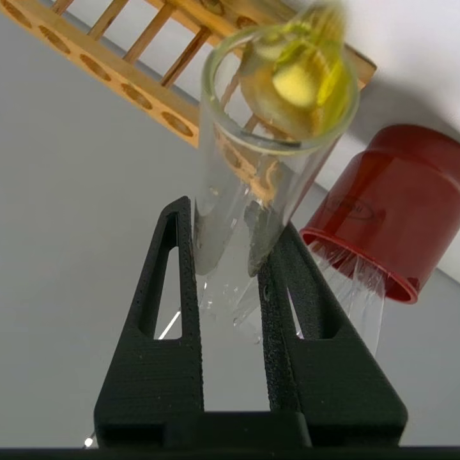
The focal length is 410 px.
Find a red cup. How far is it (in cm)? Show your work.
Position in the image: (389, 216)
Opposite edges: (345, 169), (452, 239)
Apparent span = sqrt((452 - 345)**2 + (239 - 169)**2) = 128 px
Actual span ~ 7.5 cm
Depth = focal length * actual span / apparent span = 410 * 7.5 / 128 = 24.0 cm
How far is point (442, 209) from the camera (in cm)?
23.5
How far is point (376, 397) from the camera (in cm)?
6.9
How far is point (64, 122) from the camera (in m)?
0.443
